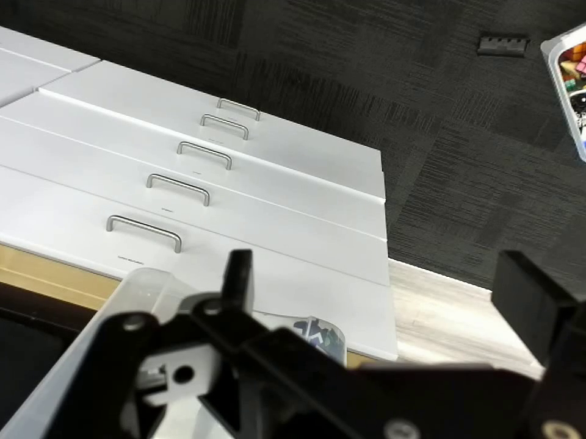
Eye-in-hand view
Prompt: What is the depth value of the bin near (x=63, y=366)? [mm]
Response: Maybe 331 millimetres.

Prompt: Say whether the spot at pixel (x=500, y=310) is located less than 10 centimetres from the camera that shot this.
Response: no

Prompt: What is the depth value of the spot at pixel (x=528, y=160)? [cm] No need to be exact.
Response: 134 centimetres from the camera.

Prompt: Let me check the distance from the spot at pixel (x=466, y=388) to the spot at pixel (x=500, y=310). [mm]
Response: About 75 millimetres, straight-line.

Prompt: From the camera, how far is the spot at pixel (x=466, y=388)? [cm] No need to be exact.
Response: 9 centimetres or so.

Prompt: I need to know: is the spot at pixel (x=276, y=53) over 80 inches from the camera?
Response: no

